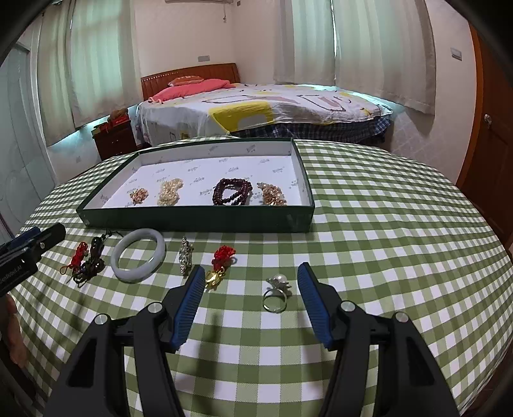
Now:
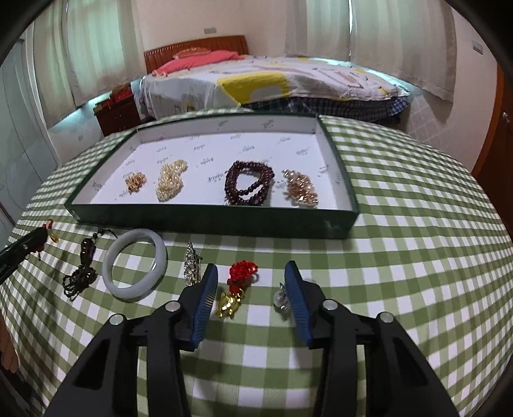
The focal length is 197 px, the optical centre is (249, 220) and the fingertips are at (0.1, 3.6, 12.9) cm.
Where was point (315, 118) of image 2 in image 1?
[290, 141]
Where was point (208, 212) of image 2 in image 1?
[199, 216]
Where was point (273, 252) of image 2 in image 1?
[249, 243]
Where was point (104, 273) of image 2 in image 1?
[113, 263]
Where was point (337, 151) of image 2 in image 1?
[304, 166]
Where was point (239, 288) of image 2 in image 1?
[221, 266]
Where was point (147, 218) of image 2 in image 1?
[150, 222]
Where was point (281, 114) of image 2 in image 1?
[262, 139]
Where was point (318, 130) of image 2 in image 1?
[293, 151]
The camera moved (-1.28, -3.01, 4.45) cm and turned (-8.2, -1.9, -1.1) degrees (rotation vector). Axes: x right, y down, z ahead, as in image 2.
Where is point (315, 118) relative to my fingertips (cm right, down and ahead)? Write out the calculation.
In image 1: (290, 141)
Lens distortion: too large to triangulate
Depth ≈ 26.0 cm
Right of the camera ≈ 10.1 cm
Down from the camera ≈ -15.7 cm
Offset = (right, down, depth) - fingertips = (10.1, -15.7, 26.0) - (0.1, 3.6, 12.9) = (10.0, -19.3, 13.1) cm
If I closed now, would that point be between the fingertips? no
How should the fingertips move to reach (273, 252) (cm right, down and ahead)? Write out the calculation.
In image 1: (249, 243)
Lens distortion: small
Without the rotation = (249, 243) rotated by (8.2, 1.9, 1.1) degrees = (255, 215)
Shift in y = 215 - 252 = -37 px
Pixels from centre = 215 - 220 = -5 px
Depth = (focal length * move down - pixels from centre * move ahead) / shift = (197 * (-3.01) - (-5) * 4.45) / (-37) = (-592.97 - (-22.25)) / (-37) = -570.72 / (-37) = 15.4 cm
Right of the camera = (x - centre x) * depth / focal length = (273 - 249) * 15.4 / 197 = 1.9 cm
Down from the camera = (y - centre y) * depth / focal length = (252 - 220) * 15.4 / 197 = 2.5 cm
Offset = (right, down, depth) - fingertips = (1.9, 2.5, 15.4) - (0.1, 3.6, 12.9) = (1.8, -1.1, 2.5) cm
If I closed now, would that point be between the fingertips? no
